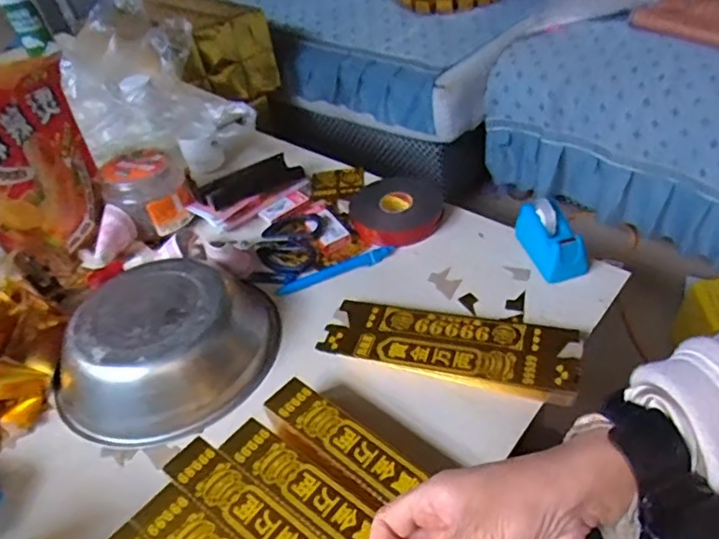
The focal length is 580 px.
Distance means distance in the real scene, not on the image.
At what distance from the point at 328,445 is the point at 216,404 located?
0.18m

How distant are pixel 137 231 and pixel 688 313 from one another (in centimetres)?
100.3

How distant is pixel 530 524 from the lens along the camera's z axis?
30.3 cm

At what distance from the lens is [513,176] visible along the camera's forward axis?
1.48m

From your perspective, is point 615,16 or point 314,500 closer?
point 314,500

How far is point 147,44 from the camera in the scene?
3.643 ft

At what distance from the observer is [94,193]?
0.87 meters

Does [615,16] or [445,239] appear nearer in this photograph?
[445,239]

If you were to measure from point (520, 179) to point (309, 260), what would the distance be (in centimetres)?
86.1

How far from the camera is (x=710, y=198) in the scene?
114.4 centimetres

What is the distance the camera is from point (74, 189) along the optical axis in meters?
0.83

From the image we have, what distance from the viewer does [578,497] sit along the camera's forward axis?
30.7 cm

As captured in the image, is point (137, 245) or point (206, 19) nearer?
point (137, 245)

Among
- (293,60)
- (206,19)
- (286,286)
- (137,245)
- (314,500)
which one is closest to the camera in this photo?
(314,500)

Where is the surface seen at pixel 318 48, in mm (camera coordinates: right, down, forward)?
(-103, -577, 1533)

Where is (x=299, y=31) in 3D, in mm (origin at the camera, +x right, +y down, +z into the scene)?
(-157, -648, 1599)

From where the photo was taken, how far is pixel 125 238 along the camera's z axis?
82.9 centimetres

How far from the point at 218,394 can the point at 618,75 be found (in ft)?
3.52

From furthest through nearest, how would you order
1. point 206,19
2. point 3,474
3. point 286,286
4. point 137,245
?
point 206,19
point 137,245
point 286,286
point 3,474

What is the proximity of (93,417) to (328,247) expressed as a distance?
1.114ft

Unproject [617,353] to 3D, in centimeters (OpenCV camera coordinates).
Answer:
(59.1, 19.4, 126.9)

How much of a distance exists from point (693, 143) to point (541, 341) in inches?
31.28

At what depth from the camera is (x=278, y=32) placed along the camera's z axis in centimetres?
155.1
